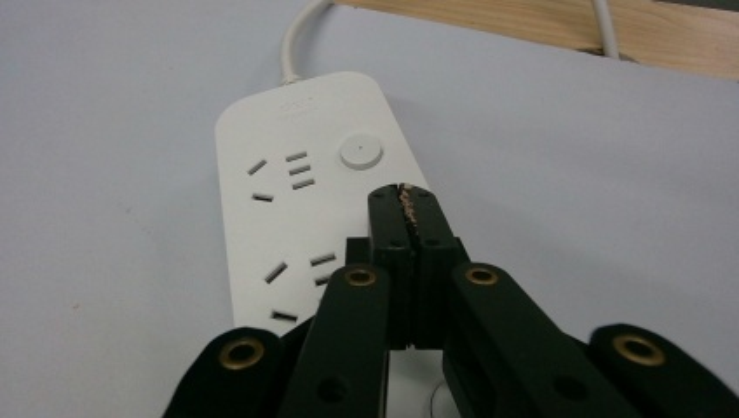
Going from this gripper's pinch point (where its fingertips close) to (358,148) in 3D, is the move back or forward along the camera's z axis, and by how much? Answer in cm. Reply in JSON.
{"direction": "forward", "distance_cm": 1.8}

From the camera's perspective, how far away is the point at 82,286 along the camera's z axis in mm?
148

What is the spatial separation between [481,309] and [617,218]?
0.367 feet

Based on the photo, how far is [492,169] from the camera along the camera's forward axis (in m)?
0.162

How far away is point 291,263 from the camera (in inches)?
4.36

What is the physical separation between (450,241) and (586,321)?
7.7cm

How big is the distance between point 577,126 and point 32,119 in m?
0.286

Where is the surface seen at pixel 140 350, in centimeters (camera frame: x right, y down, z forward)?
(-8.0, 5.0, 13.1)

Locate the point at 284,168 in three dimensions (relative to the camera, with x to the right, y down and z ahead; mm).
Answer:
(-29, -14, 131)

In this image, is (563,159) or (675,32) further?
(675,32)

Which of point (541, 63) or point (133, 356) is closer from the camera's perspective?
point (133, 356)

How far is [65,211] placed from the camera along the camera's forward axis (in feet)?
0.558

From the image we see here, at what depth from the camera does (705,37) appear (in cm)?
22.6

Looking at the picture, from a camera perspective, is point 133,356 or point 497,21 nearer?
point 133,356

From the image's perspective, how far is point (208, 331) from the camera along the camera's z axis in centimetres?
13.3

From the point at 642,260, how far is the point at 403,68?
0.464 feet

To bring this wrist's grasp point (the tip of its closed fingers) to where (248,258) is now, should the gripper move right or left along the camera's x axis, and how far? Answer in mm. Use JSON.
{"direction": "left", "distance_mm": 45}

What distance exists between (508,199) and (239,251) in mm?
104

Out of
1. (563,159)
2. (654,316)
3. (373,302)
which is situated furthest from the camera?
(563,159)

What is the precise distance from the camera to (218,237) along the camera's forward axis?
155 mm

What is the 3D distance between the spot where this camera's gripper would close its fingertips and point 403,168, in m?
0.025

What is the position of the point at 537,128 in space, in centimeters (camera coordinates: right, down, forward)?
(7.7, -3.7, 17.3)

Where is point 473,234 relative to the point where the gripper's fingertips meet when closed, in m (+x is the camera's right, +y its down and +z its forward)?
(0.031, 0.003, 0.033)

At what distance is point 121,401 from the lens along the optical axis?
0.403 ft

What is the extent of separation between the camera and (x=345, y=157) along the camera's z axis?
0.129 meters

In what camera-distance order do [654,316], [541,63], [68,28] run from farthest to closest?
[68,28], [541,63], [654,316]

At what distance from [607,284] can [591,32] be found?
183 millimetres
